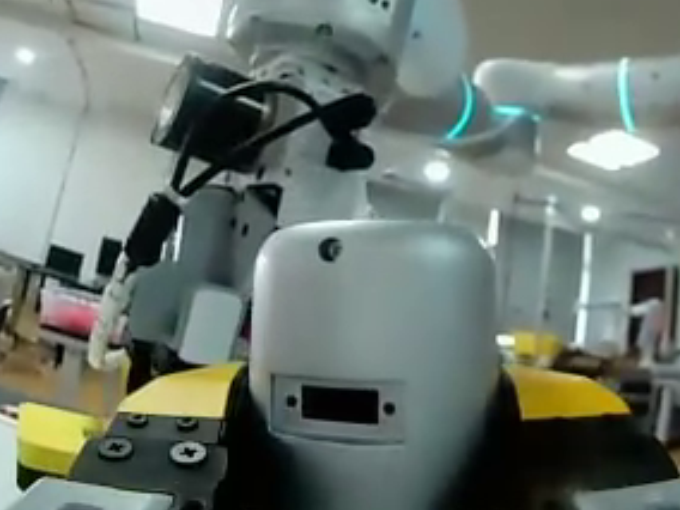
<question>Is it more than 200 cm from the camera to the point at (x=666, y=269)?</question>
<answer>yes</answer>
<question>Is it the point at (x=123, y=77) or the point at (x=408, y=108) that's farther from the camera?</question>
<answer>the point at (x=123, y=77)</answer>
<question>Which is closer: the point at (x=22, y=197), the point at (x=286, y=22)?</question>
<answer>the point at (x=286, y=22)</answer>
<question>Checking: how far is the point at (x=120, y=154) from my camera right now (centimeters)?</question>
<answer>approx. 462 cm</answer>
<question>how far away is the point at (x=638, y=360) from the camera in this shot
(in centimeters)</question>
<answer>approx. 432 cm</answer>
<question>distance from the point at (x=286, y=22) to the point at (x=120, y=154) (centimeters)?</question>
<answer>approx. 496 cm</answer>
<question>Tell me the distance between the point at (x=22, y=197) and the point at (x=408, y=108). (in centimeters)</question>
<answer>approx. 487 cm</answer>
